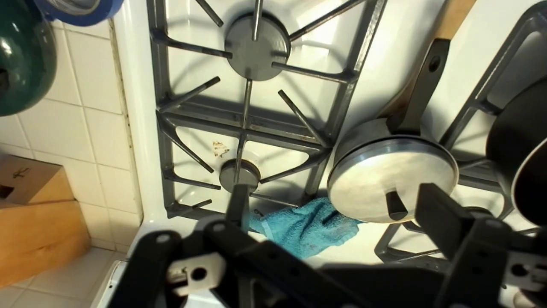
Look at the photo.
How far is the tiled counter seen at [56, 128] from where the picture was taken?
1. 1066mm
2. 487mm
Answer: 2
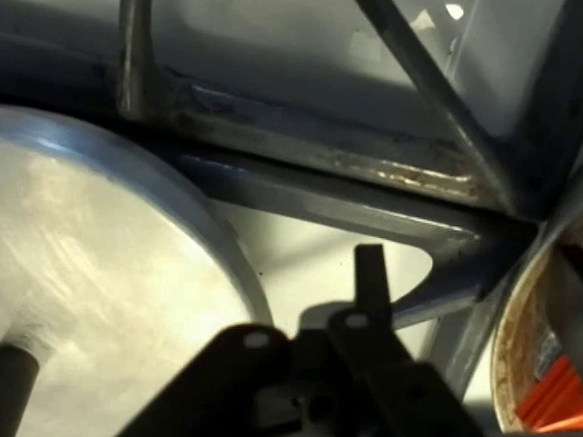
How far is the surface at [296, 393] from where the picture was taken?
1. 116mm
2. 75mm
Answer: 1
